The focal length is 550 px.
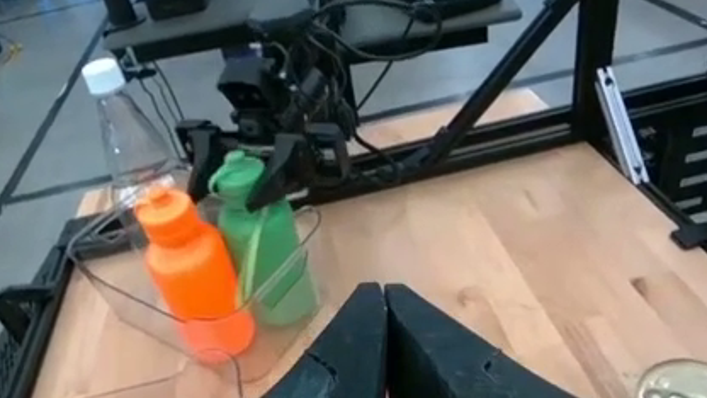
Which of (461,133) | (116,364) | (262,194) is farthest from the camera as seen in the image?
(461,133)

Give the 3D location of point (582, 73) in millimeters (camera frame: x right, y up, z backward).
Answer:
(289, 158, -709)

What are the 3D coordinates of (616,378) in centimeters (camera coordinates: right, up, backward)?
(22.4, -15.3, -47.5)

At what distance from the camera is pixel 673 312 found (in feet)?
1.707

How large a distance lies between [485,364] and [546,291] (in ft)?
1.725

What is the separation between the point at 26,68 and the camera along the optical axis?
12.668ft

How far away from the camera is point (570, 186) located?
68.9 cm

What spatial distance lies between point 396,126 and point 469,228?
0.251m

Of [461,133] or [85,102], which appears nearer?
[461,133]

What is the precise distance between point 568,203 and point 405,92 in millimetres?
1994

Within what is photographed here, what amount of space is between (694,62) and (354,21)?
2105 millimetres

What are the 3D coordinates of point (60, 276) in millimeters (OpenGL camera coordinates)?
(-366, -97, -668)

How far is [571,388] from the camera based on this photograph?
18.64 inches

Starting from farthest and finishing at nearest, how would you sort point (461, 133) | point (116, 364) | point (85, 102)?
point (85, 102), point (461, 133), point (116, 364)

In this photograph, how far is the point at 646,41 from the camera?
8.965ft

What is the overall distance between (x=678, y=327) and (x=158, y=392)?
19.41 inches

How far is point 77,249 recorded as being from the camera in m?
0.686

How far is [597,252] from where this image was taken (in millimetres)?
594

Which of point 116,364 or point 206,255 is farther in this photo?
point 116,364

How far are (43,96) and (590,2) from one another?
3.581m

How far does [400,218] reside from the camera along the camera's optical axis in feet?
2.261

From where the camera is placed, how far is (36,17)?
15.864 feet
